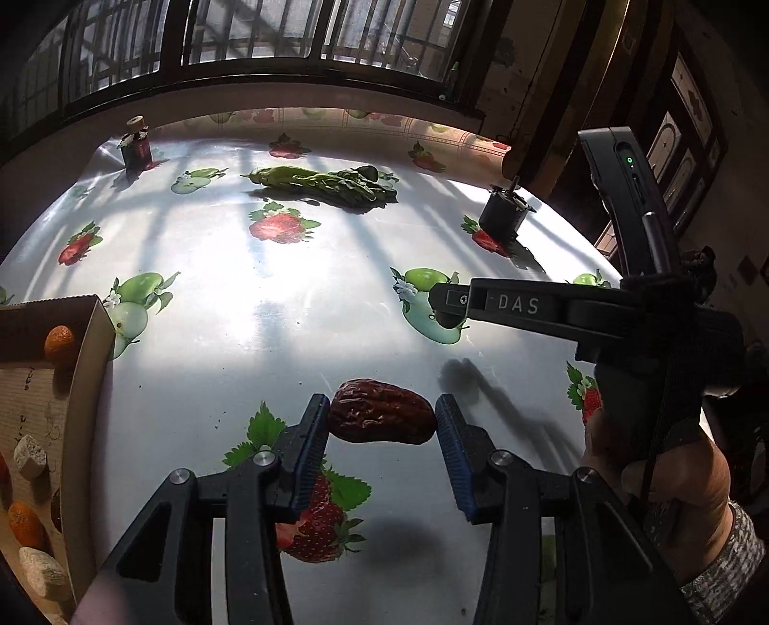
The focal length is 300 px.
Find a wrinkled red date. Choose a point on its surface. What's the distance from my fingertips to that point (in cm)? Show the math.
Where the fingertips would meet: pixel (382, 400), depth ~ 13.1 cm
Wrinkled red date: pixel (369, 411), depth ~ 10.7 cm
Ahead = object depth - fingertip depth = 10.7 - 13.1 = -2.4 cm
Right of the fingertips ~ -0.5 cm
Down from the fingertips ~ -0.2 cm
Total distance = sqrt(ahead**2 + right**2 + down**2) = sqrt((-2.4)**2 + (-0.5)**2 + (-0.2)**2) = 2.5 cm
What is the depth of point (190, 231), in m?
0.249
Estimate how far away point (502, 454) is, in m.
0.077
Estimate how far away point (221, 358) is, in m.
0.174
